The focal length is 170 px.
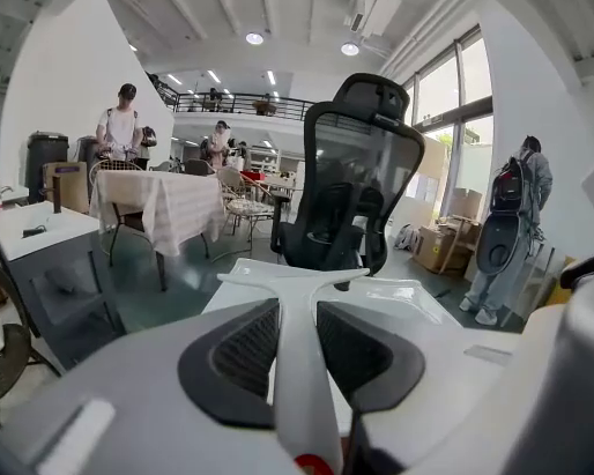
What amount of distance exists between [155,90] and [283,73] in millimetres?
4788

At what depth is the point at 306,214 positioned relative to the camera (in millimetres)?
675

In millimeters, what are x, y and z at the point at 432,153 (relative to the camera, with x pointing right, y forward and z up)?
(2433, 2422, 1440)

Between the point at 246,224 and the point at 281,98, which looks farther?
the point at 281,98

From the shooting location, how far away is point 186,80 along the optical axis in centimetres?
450.3

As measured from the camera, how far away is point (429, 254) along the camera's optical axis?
2014 millimetres

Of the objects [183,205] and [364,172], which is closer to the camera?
[364,172]

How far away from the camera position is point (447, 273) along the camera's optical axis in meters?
1.880

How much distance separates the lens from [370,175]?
2.076ft

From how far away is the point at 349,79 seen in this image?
0.468 metres

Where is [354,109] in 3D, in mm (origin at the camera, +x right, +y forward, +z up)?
(194, 477, 425)

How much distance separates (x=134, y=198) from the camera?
2.304ft

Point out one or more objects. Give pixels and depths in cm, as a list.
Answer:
- white handle (301,351): 9.2 cm

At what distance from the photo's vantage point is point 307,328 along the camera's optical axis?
0.343 feet

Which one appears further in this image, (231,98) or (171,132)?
(231,98)

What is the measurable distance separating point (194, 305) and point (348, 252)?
3.019 feet

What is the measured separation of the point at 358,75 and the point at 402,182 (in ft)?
1.517

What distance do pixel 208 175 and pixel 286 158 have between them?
519.6cm
